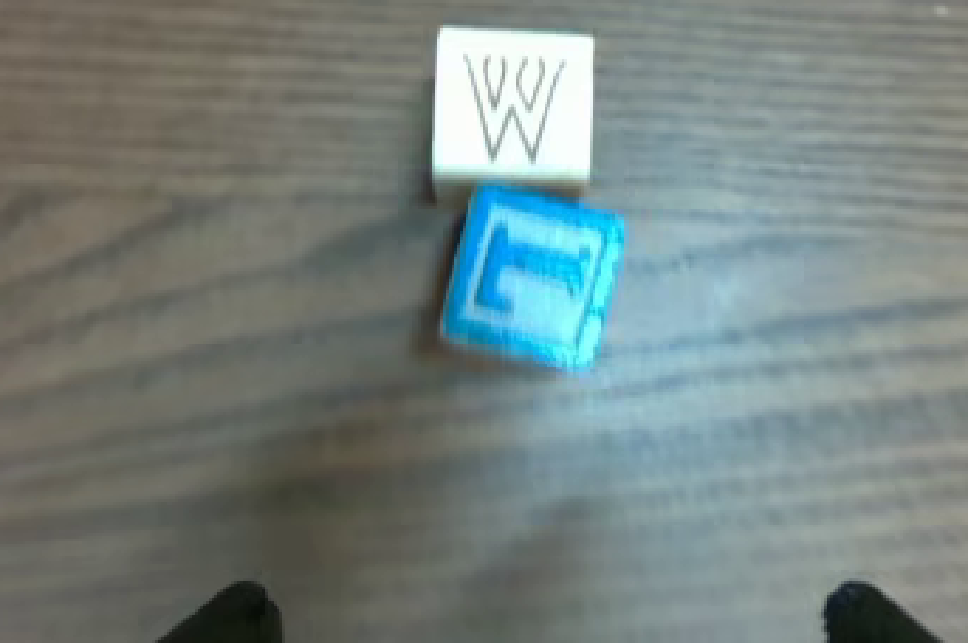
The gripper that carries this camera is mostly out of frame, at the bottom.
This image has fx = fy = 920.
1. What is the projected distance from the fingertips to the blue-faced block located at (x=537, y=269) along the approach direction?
around 8.8 centimetres
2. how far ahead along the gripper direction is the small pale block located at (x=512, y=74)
around 10.7 centimetres
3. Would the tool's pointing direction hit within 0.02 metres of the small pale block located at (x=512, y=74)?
no
